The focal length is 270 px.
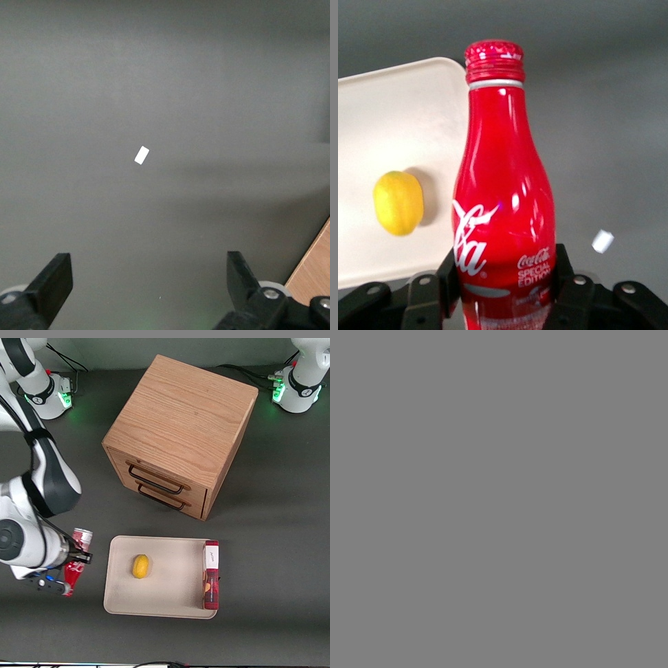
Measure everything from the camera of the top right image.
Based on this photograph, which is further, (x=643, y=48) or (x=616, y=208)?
(x=616, y=208)

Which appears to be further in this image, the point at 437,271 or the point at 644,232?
the point at 644,232

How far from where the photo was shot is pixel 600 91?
1.009 ft

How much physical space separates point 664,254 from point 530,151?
1.093 ft

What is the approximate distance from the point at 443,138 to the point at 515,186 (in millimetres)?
242

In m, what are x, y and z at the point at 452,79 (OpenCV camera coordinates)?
(-0.059, -0.101, 0.318)

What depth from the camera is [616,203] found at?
33.4cm

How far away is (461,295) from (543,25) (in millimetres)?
287

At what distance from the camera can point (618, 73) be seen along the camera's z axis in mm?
301

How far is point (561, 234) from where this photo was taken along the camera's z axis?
13.76 inches

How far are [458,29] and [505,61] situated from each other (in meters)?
0.226

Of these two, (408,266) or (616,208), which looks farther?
(408,266)

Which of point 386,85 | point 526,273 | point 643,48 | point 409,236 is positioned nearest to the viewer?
point 526,273

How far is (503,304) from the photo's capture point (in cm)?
11.3

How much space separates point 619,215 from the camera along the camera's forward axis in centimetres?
33.7

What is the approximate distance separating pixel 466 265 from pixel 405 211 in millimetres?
219

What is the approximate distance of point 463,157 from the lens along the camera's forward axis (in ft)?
0.405

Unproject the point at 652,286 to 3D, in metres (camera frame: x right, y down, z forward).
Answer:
(0.211, 0.173, 0.356)

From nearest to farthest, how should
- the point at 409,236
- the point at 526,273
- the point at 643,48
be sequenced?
the point at 526,273 < the point at 643,48 < the point at 409,236

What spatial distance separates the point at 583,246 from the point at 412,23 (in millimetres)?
348

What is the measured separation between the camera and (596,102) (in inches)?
12.22

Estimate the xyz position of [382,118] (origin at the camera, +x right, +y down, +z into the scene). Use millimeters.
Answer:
(-148, -57, 336)

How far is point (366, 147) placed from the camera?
346 mm
